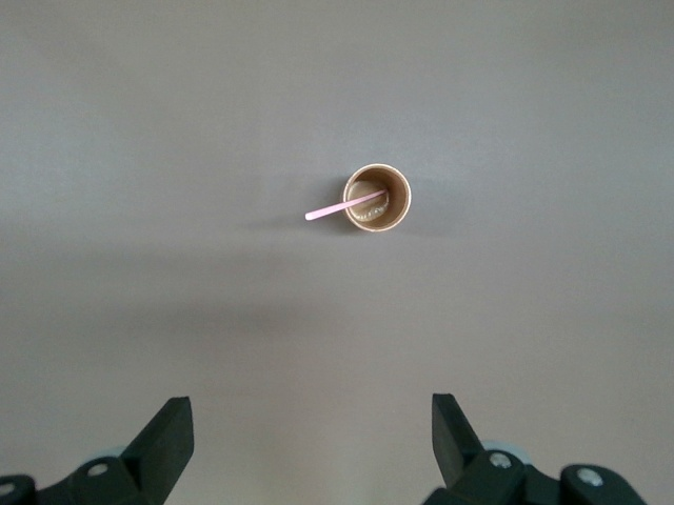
closer one? the cup @ (x=380, y=201) / the chopstick @ (x=345, y=205) -> The chopstick is nearer the lens.
What's the as-the-crow-flies distance from the chopstick @ (x=345, y=205) to the cup @ (x=380, y=201)? No need to be exact. -> It's about 0.11 m.
Is the surface at (x=322, y=28) located more distant from the camera compared to the surface at (x=506, y=424)? Return a boolean. -> False
Estimate depth: the surface at (x=318, y=219). No need to be exact. -> The camera is 0.59 m from the surface at (x=318, y=219).
Estimate how far from the lens the surface at (x=290, y=385) is. No need to be exact. -> Estimated at 0.63 m.
is the surface at (x=215, y=478) further away than 0.3 m from cam
Return a boolean. -> True
In this photo, does the surface at (x=83, y=324) lie less than 1 m from the point the shot was taken from? Return a boolean. -> True
